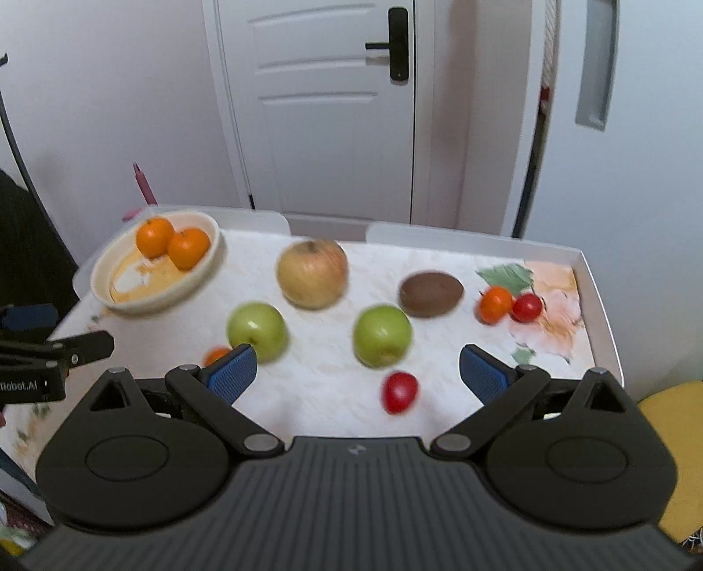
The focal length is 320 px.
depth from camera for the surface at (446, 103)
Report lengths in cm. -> Around 103 cm
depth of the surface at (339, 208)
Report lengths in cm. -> Around 146 cm
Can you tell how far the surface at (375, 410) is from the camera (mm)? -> Around 254 mm
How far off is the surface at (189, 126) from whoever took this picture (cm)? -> Around 108 cm
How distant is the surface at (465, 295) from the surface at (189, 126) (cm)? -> Around 122 cm
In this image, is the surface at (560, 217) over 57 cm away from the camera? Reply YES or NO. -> NO
